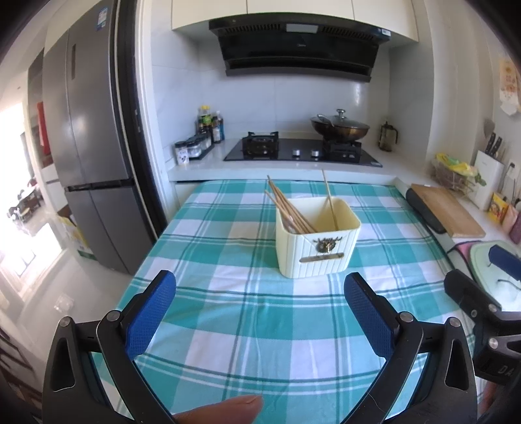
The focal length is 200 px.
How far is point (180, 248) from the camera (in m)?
0.507
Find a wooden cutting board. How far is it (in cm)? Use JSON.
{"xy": [429, 195], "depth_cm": 54.3}
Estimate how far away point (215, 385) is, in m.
0.232
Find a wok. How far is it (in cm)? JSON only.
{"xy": [335, 128], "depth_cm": 82.6}
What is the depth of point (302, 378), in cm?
23.8
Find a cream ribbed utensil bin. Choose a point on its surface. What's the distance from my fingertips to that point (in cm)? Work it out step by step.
Where the fingertips would meet: pixel (258, 268), depth ~ 13.1 cm
Cream ribbed utensil bin: pixel (302, 255), depth ~ 37.7 cm
Ahead = object depth - fingertip depth = 37.7 - 13.1 = 24.6 cm
Right of the fingertips ~ 8.6 cm
Down from the fingertips ~ 4.2 cm
Straight-line distance = sqrt(ahead**2 + right**2 + down**2) = sqrt(24.6**2 + 8.6**2 + 4.2**2) = 26.4 cm
